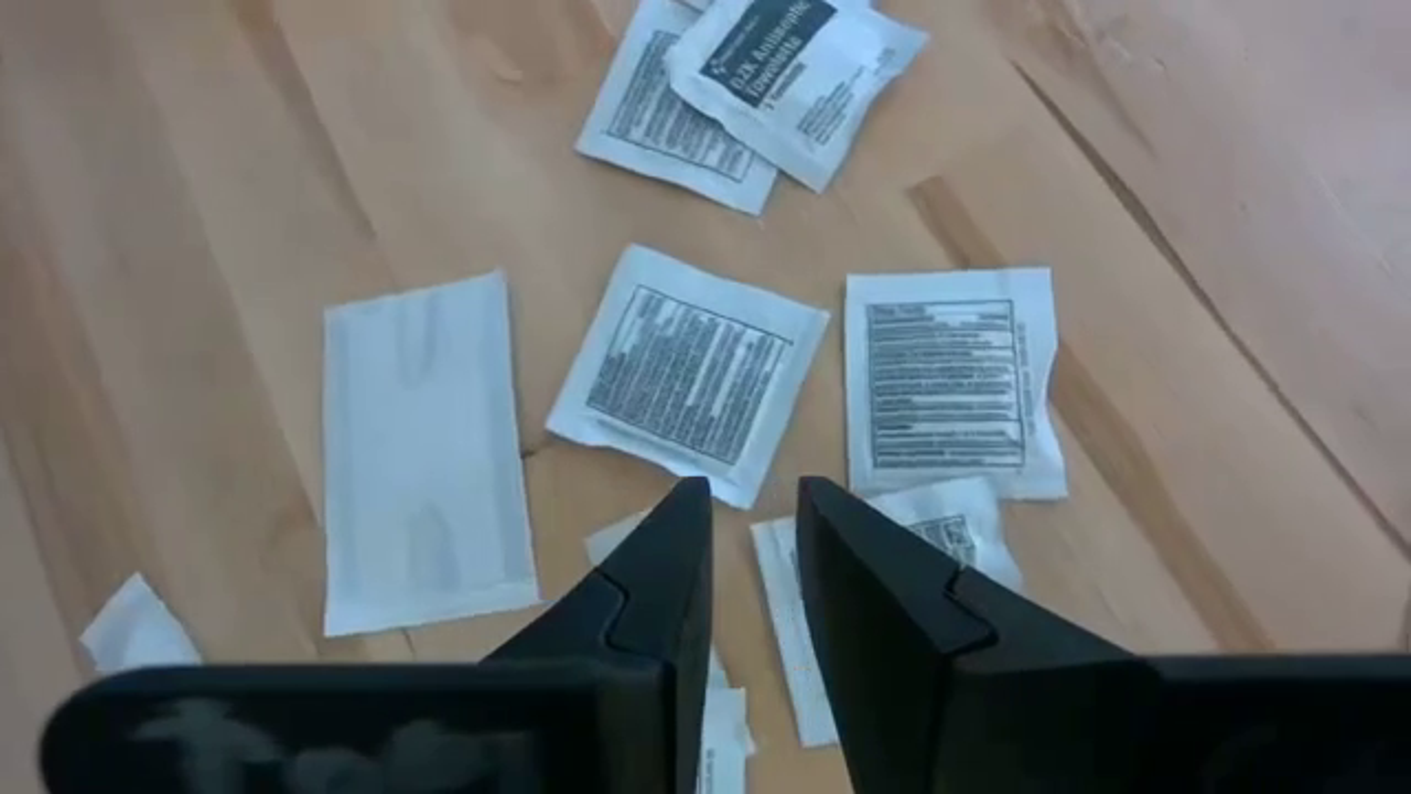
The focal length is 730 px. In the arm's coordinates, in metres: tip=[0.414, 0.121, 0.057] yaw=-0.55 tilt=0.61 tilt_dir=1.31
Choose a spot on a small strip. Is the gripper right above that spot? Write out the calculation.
Small strip: at (777, 607)
Where the gripper would land: (800, 534)
Offset right in the picture ≈ -0.006 m
Offset up in the picture ≈ -0.017 m
Picture right, in the arm's axes = (cos(yaw), sin(yaw)) = (cos(-0.55), sin(-0.55)) = (0.853, -0.523)
Picture up, in the arm's axes = (-sin(yaw), cos(yaw)) = (0.523, 0.853)
Move = offset right · picture right + offset up · picture up = -0.006 · (0.853, -0.523) + (-0.017) · (0.523, 0.853) = (-0.014, -0.011) m
New position = tip + move = (0.414, 0.121) + (-0.014, -0.011) = (0.400, 0.110) m
Distance to move = √((-0.014)² + (-0.011)²) = 0.018 m
Lined up (within 0.02 m)? 0.018 < 0.02, so yes
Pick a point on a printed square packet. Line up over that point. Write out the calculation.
Printed square packet: at (702, 376)
Where the gripper would land: (800, 534)
Offset right in the picture ≈ -0.024 m
Offset up in the picture ≈ 0.038 m
Picture right, in the arm's axes = (cos(yaw), sin(yaw)) = (cos(-0.55), sin(-0.55)) = (0.853, -0.523)
Picture up, in the arm's axes = (-sin(yaw), cos(yaw)) = (0.523, 0.853)
Move = offset right · picture right + offset up · picture up = -0.024 · (0.853, -0.523) + 0.038 · (0.523, 0.853) = (-0.001, 0.045) m
New position = tip + move = (0.414, 0.121) + (-0.001, 0.045) = (0.413, 0.166) m
Distance to move = √((-0.001)² + 0.045²) = 0.045 m
Lined up before moving (within 0.02 m)? 0.045 ≥ 0.02, so no
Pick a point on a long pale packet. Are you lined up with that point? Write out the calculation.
Long pale packet: at (424, 451)
Where the gripper would land: (800, 534)
Offset right in the picture ≈ -0.097 m
Offset up in the picture ≈ 0.022 m
Picture right, in the arm's axes = (cos(yaw), sin(yaw)) = (cos(-0.55), sin(-0.55)) = (0.853, -0.523)
Picture up, in the arm's axes = (-sin(yaw), cos(yaw)) = (0.523, 0.853)
Move = offset right · picture right + offset up · picture up = -0.097 · (0.853, -0.523) + 0.022 · (0.523, 0.853) = (-0.071, 0.069) m
New position = tip + move = (0.414, 0.121) + (-0.071, 0.069) = (0.343, 0.190) m
Distance to move = √((-0.071)² + 0.069²) = 0.099 m
Lined up (within 0.02 m)? 0.099 ≥ 0.02, so no
